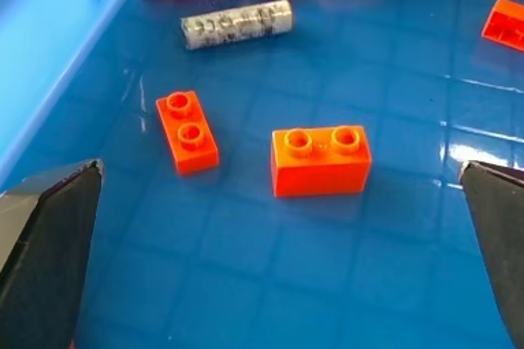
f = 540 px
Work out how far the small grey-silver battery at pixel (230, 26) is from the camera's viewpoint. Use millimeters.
It's roughly 223 millimeters from the lens.

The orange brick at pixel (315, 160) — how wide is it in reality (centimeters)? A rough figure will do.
It measures about 3 centimeters.

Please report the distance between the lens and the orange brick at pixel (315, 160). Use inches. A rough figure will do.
Looks like 7 inches.

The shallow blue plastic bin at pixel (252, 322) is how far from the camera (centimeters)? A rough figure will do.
Depth: 16 centimeters.

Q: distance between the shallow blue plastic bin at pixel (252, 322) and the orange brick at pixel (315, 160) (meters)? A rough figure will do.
Best guess: 0.05 meters.

